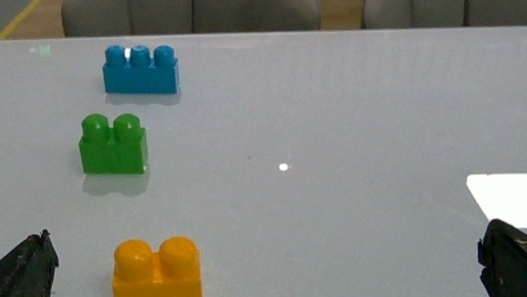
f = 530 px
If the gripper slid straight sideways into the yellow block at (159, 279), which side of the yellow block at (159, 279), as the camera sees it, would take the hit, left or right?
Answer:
right
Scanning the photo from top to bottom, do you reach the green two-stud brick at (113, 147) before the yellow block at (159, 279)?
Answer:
yes
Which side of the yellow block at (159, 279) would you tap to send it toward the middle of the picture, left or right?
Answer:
left
